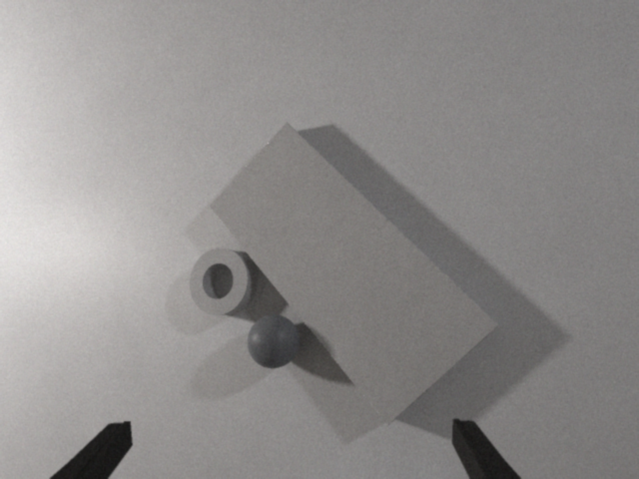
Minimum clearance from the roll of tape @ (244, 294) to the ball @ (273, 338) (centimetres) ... 2.5 cm
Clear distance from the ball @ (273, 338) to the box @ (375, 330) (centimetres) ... 0.8 cm
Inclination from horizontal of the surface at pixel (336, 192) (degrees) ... 0 degrees
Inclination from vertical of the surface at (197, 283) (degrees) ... 89 degrees
